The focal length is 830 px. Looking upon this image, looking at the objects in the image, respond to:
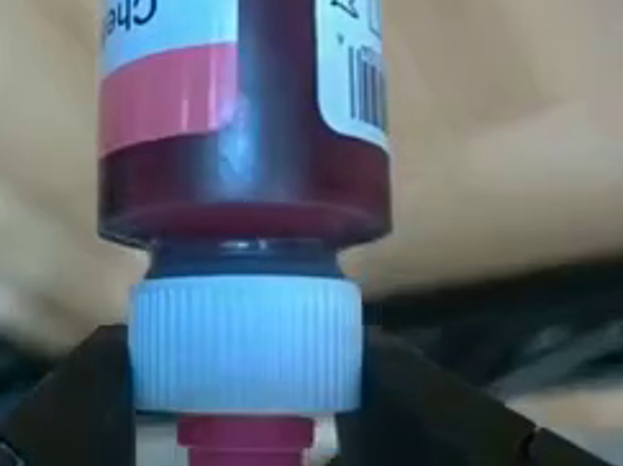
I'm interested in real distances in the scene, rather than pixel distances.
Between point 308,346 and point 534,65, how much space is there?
0.499ft

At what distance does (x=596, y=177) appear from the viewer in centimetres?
25.4

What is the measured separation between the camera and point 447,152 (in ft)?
0.810

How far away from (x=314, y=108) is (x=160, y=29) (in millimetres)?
18

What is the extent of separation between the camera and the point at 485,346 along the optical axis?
0.303 meters

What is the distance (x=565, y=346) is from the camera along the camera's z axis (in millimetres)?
289

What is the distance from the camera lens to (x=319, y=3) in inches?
3.38

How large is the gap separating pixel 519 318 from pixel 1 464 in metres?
0.252

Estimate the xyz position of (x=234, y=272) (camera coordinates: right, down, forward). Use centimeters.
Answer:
(-0.8, 0.4, 8.4)

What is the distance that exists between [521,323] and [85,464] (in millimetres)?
246

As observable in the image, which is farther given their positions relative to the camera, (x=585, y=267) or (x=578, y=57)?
(x=585, y=267)

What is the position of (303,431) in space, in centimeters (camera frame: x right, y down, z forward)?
(-0.1, 2.1, 8.8)

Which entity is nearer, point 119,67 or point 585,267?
point 119,67

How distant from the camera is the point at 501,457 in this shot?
7.4cm

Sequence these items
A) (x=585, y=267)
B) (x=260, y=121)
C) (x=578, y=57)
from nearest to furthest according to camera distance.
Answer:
(x=260, y=121) → (x=578, y=57) → (x=585, y=267)

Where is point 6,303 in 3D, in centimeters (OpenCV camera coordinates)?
(-13.3, 3.1, 34.9)

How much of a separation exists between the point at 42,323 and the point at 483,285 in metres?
0.191

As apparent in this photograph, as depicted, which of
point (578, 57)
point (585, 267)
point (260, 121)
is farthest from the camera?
point (585, 267)

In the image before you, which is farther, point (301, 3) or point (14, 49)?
point (14, 49)

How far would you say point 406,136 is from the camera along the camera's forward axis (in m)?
0.242

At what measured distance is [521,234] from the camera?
0.281m

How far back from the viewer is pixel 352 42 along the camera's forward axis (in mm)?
88
